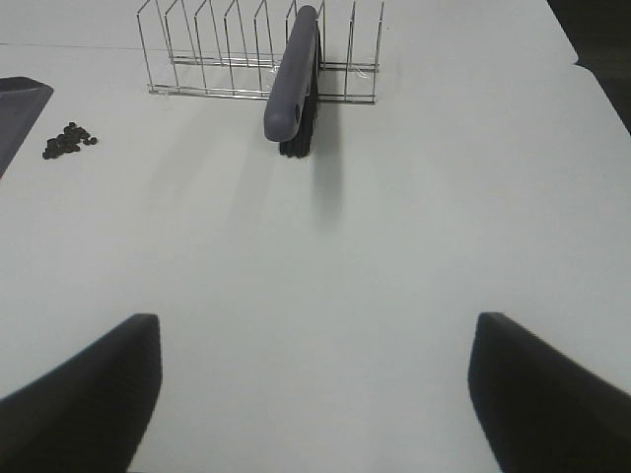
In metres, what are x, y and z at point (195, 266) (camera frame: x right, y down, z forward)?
(-0.111, 0.044, 0.454)

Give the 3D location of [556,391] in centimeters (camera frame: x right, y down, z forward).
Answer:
(4.1, 2.9, 8.5)

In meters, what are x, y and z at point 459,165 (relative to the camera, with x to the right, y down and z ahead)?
(0.160, -0.060, 0.549)

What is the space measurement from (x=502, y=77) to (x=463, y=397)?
467mm

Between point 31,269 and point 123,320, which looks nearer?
point 123,320

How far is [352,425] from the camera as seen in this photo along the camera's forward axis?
0.355 m

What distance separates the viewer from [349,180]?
534mm

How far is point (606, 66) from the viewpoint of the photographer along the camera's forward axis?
2.025m

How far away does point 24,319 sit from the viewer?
1.369 ft

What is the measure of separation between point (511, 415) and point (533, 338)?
0.053ft

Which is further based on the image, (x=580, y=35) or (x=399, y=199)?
(x=580, y=35)

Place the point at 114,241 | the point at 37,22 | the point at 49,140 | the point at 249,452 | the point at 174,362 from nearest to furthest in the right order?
the point at 249,452
the point at 174,362
the point at 114,241
the point at 49,140
the point at 37,22

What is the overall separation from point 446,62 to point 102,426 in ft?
2.302

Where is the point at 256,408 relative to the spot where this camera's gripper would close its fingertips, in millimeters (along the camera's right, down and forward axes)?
(-44, 108, 244)

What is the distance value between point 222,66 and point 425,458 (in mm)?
567

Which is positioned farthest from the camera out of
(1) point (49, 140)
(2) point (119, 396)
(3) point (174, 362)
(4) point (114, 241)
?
(1) point (49, 140)

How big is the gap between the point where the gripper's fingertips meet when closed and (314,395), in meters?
0.269

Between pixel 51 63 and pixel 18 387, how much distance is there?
504 millimetres

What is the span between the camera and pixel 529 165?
21.56 inches

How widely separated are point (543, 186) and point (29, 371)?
505mm

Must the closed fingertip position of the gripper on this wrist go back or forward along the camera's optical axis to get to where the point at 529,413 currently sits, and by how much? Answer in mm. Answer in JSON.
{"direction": "back", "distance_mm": 27}

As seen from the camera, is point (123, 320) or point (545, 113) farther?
point (545, 113)

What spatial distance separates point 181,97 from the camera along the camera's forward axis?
2.136ft

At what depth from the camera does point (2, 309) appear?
424mm

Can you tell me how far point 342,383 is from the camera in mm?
376

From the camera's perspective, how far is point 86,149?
1.887ft

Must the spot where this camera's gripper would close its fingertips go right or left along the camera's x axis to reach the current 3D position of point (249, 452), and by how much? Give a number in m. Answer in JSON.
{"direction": "left", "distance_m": 0.046}
